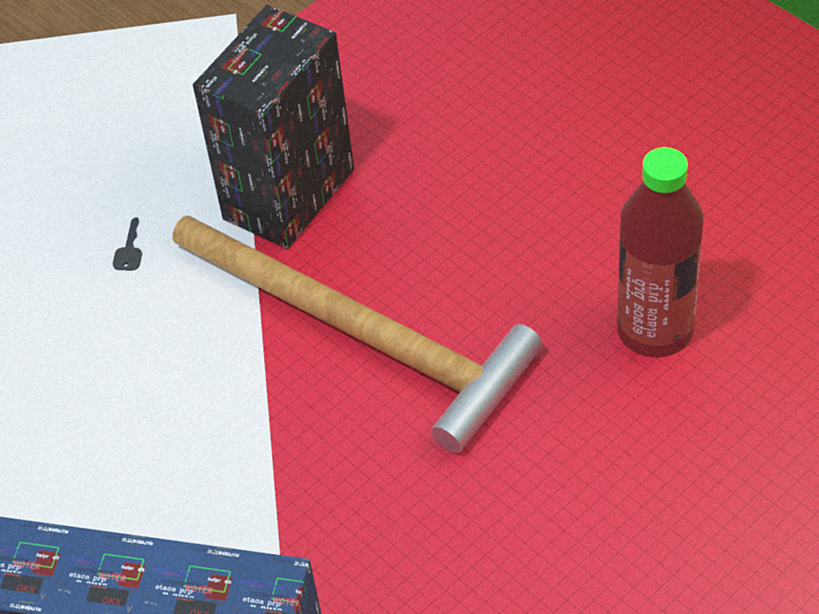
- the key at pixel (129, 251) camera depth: 5 ft
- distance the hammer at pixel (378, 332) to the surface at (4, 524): 1 ft
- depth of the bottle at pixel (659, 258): 4 ft
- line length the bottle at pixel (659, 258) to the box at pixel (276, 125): 1 ft
